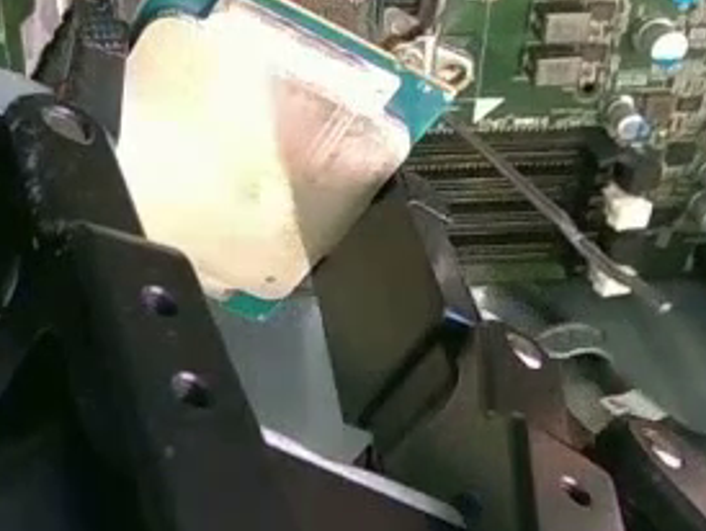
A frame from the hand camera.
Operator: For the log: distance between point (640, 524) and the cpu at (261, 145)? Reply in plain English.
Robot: roughly 2.6 inches
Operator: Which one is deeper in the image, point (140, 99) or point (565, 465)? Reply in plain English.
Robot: Point (140, 99), by depth.
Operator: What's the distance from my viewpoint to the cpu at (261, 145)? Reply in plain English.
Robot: About 5.6 inches from the camera.
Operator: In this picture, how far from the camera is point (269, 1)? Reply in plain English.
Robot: Point (269, 1) sits about 5.2 inches away.
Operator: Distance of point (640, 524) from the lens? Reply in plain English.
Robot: It's 4.5 inches away.
